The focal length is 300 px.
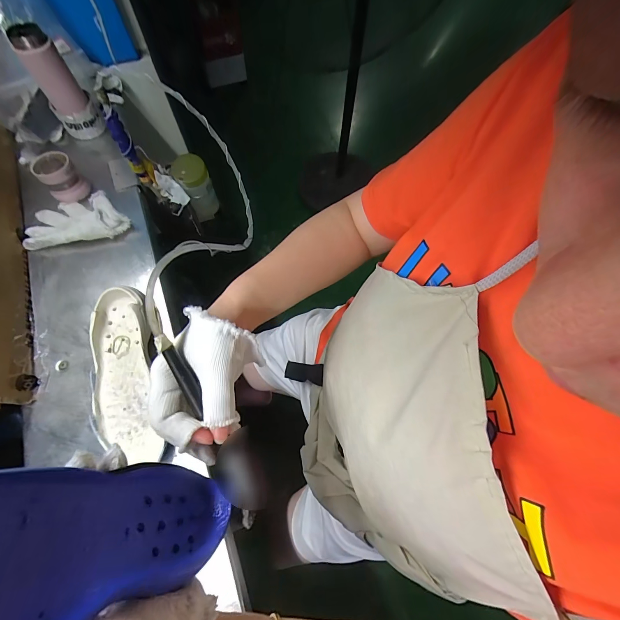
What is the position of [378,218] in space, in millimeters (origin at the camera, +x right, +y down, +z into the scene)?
(68, -92, 305)

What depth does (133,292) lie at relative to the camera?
493 mm

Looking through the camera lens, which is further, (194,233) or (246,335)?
(194,233)

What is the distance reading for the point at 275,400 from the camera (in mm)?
938

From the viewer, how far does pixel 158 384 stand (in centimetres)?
24.1

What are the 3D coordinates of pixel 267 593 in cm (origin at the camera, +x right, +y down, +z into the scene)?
(-8.0, 52.9, 56.6)

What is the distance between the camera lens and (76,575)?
0.16m

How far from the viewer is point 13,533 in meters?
0.16

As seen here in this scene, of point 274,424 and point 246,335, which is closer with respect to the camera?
point 246,335

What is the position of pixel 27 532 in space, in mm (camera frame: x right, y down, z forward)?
(-149, 118, 161)

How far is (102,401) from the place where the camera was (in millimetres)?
454

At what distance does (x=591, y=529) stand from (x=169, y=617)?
23.6 cm

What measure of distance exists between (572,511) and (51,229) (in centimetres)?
78.6

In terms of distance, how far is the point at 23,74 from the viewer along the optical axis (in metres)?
0.65

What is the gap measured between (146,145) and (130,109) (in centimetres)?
11.3

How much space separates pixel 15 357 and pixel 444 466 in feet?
1.95

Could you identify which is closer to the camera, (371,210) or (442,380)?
(442,380)

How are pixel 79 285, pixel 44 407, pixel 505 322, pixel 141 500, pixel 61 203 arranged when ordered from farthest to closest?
pixel 61 203
pixel 79 285
pixel 44 407
pixel 141 500
pixel 505 322

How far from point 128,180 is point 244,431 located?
2.250 feet

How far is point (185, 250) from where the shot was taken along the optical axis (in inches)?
11.70

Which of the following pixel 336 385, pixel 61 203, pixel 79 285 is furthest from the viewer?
pixel 61 203

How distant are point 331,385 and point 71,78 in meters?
0.79

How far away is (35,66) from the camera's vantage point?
55.4cm
